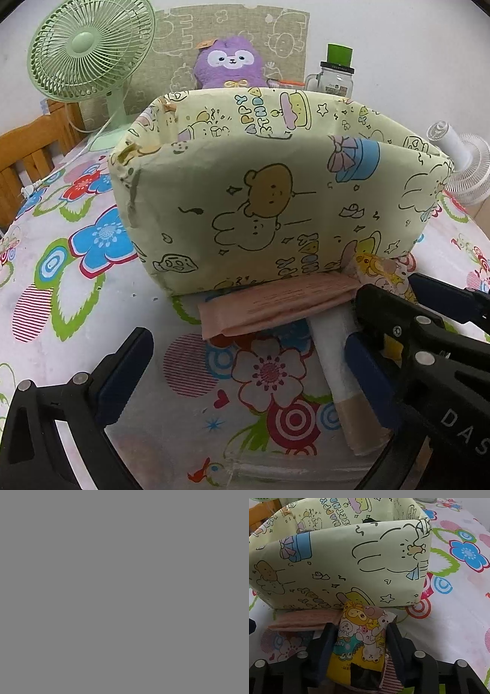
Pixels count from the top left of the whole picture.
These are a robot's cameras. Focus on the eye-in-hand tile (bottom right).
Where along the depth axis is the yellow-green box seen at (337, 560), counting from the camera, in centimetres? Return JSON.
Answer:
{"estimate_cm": 9.8}
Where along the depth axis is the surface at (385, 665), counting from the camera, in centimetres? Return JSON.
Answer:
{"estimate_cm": 11.3}
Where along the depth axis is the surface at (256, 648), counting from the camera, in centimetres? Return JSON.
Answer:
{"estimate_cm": 14.1}
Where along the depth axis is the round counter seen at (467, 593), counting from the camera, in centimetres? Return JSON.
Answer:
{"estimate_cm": 15.4}
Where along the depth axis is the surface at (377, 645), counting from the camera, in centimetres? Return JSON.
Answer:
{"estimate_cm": 11.5}
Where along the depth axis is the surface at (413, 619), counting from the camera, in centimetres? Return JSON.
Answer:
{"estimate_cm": 14.6}
